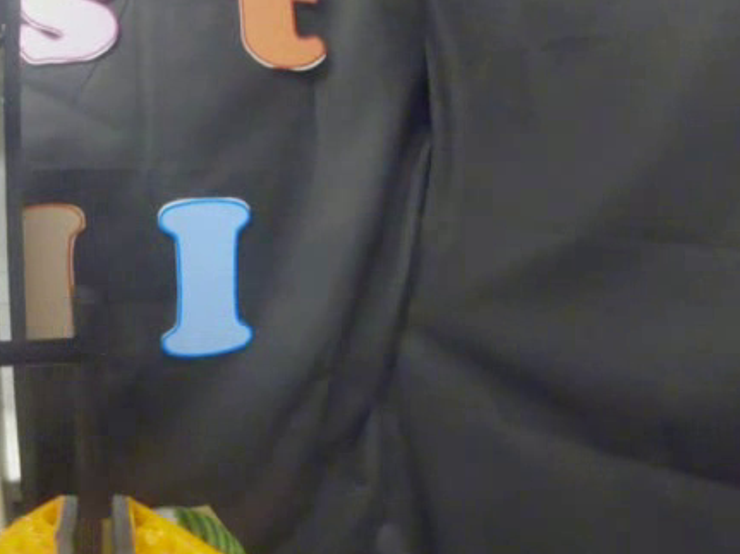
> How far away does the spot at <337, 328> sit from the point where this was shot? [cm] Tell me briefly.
From the viewpoint of this photo, the spot at <337, 328> is 113 centimetres away.
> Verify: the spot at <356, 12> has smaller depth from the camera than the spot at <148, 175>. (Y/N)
N
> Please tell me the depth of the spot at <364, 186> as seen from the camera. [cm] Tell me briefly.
From the lens, the spot at <364, 186> is about 110 centimetres away.
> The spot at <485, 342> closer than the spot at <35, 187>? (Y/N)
N
